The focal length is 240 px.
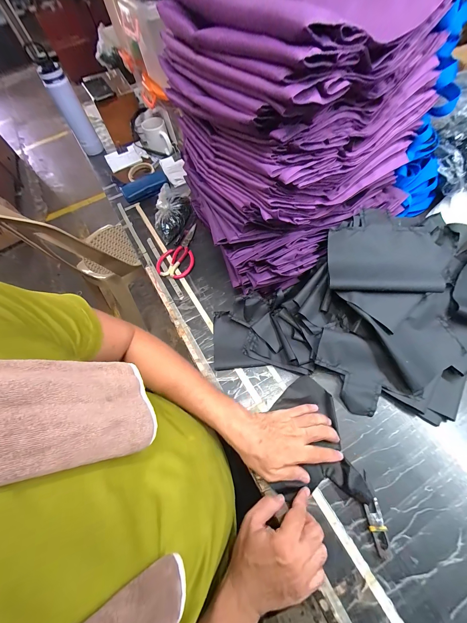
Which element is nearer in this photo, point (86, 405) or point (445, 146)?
point (86, 405)

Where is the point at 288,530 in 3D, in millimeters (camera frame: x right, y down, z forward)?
(74, 293, 322)

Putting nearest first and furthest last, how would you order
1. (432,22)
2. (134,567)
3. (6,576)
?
(6,576) → (134,567) → (432,22)

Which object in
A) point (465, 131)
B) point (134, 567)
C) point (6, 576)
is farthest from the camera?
point (465, 131)

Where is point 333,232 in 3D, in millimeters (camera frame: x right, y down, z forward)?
(204, -161, 491)

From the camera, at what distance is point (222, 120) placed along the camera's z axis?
461 mm

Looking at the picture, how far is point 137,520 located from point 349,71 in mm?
601

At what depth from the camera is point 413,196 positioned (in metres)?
0.58

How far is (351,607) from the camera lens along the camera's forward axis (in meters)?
0.32

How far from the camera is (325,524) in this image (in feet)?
1.21

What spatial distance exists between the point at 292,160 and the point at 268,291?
0.26m

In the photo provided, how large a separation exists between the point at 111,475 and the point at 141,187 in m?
0.82

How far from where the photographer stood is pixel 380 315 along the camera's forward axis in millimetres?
438

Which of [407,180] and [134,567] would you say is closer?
[134,567]

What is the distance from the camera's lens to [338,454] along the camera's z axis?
39.9 cm

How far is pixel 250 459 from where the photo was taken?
368 mm

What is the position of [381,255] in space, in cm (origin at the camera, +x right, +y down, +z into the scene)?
(28.0, -10.5, 45.5)

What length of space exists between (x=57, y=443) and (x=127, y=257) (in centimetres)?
113.5

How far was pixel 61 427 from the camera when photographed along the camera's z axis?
0.18m

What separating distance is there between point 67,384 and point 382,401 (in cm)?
49.0

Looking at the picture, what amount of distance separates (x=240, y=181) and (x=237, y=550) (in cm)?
60.9

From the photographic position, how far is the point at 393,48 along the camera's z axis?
0.36m

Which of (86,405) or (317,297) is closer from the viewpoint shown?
(86,405)
